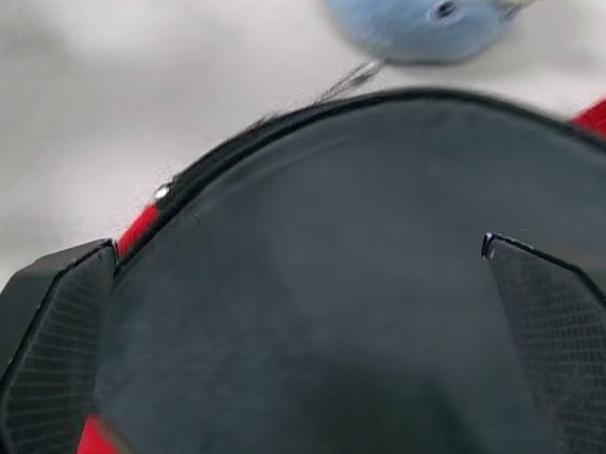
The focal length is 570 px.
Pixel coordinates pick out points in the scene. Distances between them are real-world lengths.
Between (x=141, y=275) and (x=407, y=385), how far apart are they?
0.265ft

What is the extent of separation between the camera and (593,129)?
0.685 feet

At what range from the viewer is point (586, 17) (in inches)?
9.57

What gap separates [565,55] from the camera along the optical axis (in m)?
0.233

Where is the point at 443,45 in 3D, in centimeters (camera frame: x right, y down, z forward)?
(5.6, -7.4, 23.1)

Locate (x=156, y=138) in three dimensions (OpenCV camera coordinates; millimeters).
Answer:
(-58, -35, 219)

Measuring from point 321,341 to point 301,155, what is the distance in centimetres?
6.6

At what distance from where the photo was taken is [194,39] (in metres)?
0.249

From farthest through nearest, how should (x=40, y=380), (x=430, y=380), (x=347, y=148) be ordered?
1. (x=347, y=148)
2. (x=430, y=380)
3. (x=40, y=380)

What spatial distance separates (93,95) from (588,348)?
0.212 m

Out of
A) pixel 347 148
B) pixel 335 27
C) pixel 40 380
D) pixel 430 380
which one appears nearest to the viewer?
pixel 40 380

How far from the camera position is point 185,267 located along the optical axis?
0.166 meters

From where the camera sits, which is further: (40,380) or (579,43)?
(579,43)

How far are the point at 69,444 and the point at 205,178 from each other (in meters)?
0.115

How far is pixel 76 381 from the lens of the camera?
79 mm

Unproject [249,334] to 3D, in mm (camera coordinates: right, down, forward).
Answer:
(-15, 29, 154)

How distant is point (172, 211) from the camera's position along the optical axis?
6.89 inches

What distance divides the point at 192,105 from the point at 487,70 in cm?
12.0

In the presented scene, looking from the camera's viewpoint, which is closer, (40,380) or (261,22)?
(40,380)

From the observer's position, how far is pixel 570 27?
241 mm

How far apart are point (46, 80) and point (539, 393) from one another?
228mm

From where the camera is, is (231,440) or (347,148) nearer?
(231,440)

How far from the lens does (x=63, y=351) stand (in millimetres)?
74
